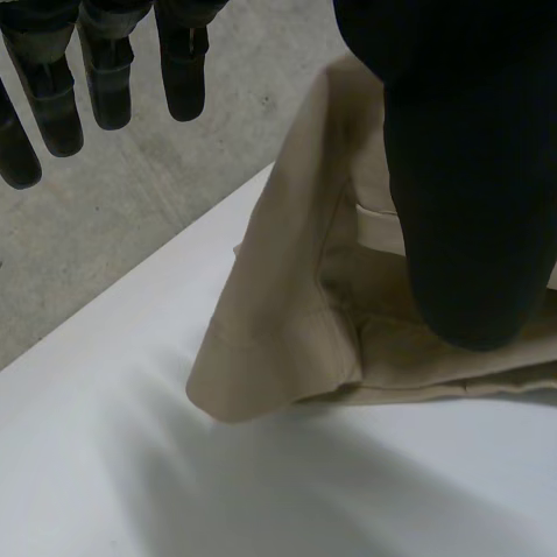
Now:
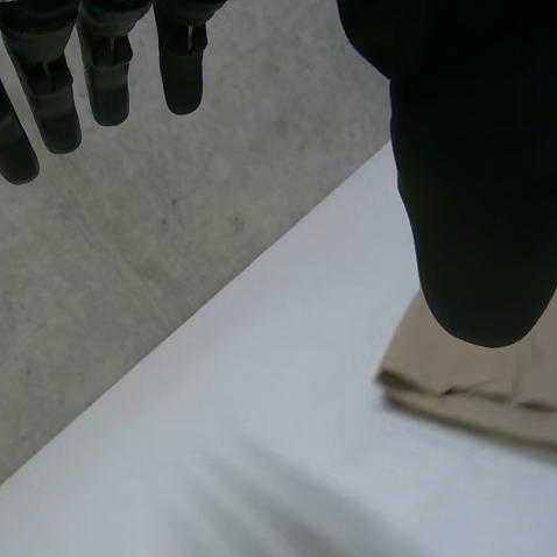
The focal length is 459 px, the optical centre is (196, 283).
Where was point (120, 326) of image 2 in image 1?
[118, 217]
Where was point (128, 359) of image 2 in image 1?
[127, 258]
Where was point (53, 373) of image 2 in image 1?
[31, 267]
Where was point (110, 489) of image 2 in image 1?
[106, 401]
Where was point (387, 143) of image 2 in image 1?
hidden
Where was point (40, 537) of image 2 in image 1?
[6, 461]
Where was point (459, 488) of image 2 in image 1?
out of view
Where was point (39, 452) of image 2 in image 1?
[12, 363]
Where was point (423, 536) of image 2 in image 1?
out of view
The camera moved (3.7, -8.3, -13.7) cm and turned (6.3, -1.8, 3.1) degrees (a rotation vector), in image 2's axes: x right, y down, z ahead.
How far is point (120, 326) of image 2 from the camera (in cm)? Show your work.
In image 1: (118, 217)
Lens distortion: small
Without the rotation = (118, 217) rotated by (-6.3, 1.8, -3.1) degrees = (131, 272)
Parallax in y = 272 - 326 = -54 px
Pixels from centre = 272 - 283 = -11 px
Depth = (focal length * move down - pixels from centre * move ahead) / parallax = (459 * (-8.3) - (-11) * (-13.7)) / (-54) = (-3809.7 - 150.7) / (-54) = -3960.4 / (-54) = 73.3 cm
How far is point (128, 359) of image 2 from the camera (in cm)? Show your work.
In image 1: (127, 258)
Lens distortion: small
Without the rotation = (127, 258) rotated by (-6.3, 1.8, -3.1) degrees = (142, 312)
Parallax in y = 312 - 359 = -47 px
Pixels from centre = 312 - 283 = 29 px
Depth = (focal length * move down - pixels from centre * move ahead) / parallax = (459 * (-8.3) - 29 * (-13.7)) / (-47) = (-3809.7 - (-397.3)) / (-47) = -3412.4 / (-47) = 72.6 cm
